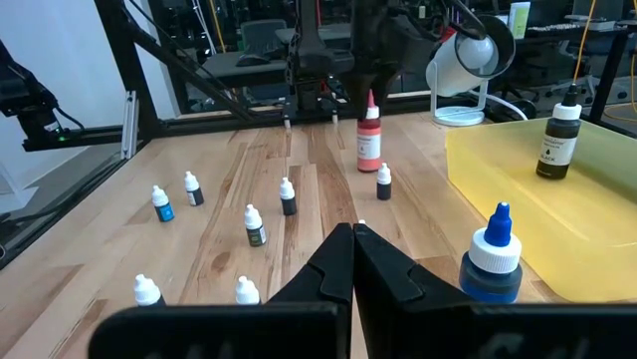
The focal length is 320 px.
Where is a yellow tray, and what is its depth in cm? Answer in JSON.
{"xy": [573, 212], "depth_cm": 36.0}
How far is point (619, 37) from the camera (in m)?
2.29
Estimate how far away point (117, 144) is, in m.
0.74
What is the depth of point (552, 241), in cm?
25.5
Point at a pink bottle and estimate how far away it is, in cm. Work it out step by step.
Location: (368, 131)
Edge pixels: (369, 96), (369, 172)
Span in the image = 172 − 96 = 76 px
Actual span ≈ 11.2 cm
Depth = focal length × actual span / span in the image = 320 × 11.2 / 76 = 47.2 cm
